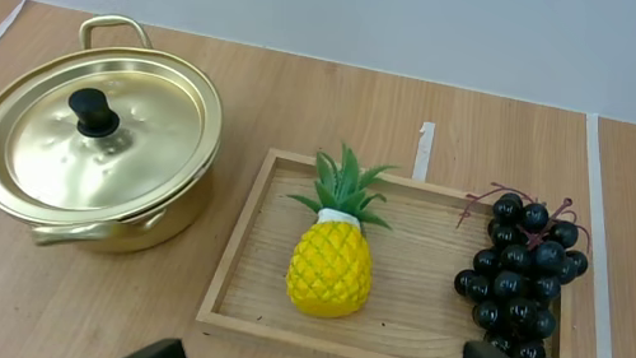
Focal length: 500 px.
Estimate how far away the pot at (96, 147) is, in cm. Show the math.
Real span ~ 16.9 cm
Edges: (29, 224), (190, 63)
Apparent span = sqrt((190 - 29)**2 + (224 - 63)**2) = 228 px
Distance = focal length * real span / apparent span = 500 * 16.9 / 228 = 37.1 cm
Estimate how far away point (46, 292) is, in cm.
36.7
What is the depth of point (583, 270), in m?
0.37
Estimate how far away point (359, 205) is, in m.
0.36
